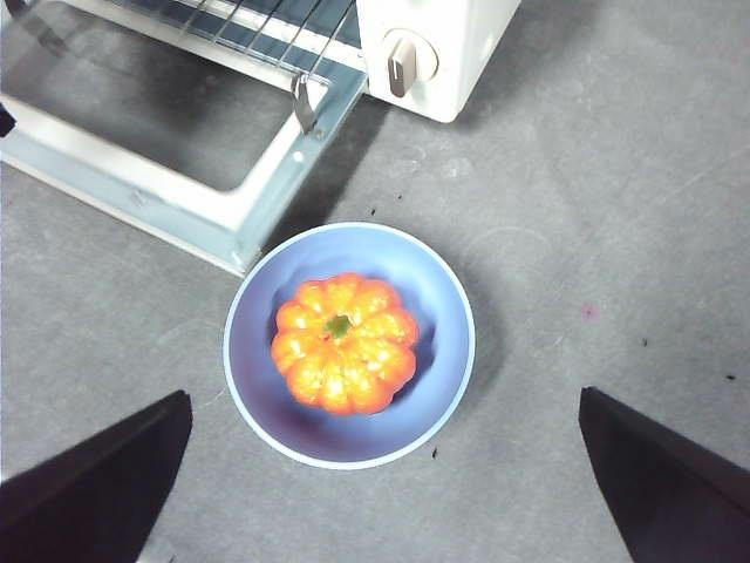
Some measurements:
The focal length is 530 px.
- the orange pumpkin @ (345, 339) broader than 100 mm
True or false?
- False
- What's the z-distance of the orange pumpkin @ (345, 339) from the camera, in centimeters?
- Close to 28 cm.
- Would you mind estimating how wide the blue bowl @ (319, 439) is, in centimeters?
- The blue bowl @ (319, 439): about 13 cm.
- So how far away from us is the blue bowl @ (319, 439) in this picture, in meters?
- Around 0.29 m.
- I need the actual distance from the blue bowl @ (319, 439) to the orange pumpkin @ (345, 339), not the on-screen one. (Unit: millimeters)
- My estimate is 58 mm.
